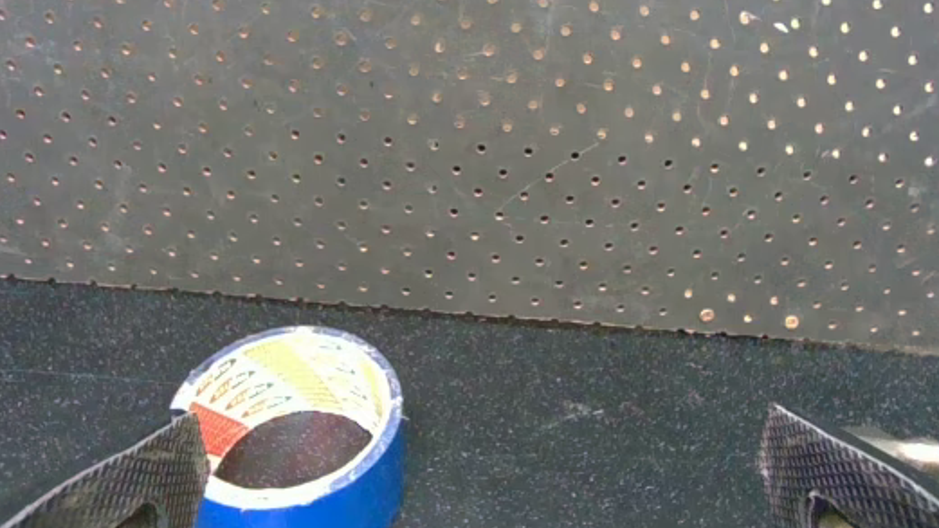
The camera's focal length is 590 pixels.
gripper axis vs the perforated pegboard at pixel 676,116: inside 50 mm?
No

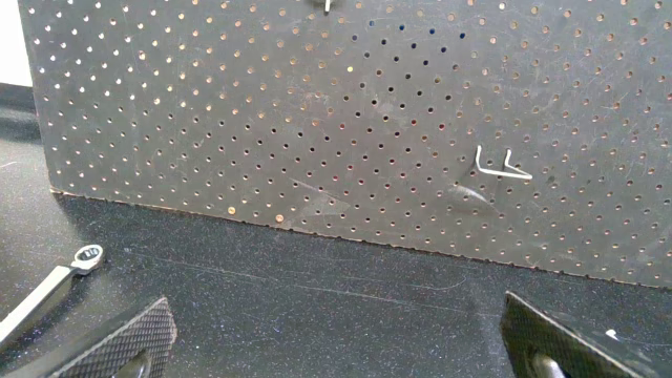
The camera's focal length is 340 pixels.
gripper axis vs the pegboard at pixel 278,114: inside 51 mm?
No

